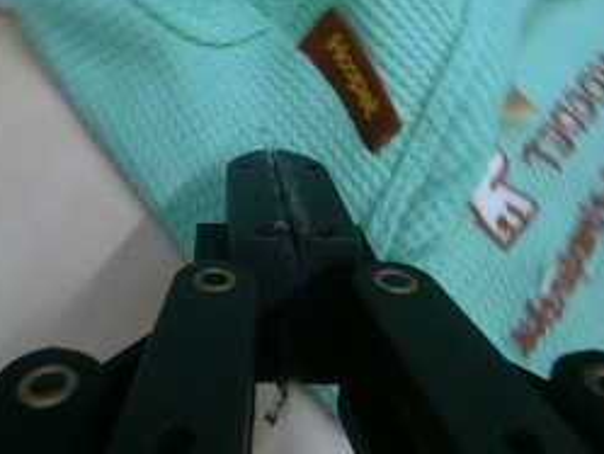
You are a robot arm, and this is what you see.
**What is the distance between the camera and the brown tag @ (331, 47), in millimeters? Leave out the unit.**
106

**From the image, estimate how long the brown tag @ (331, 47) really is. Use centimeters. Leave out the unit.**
2.8

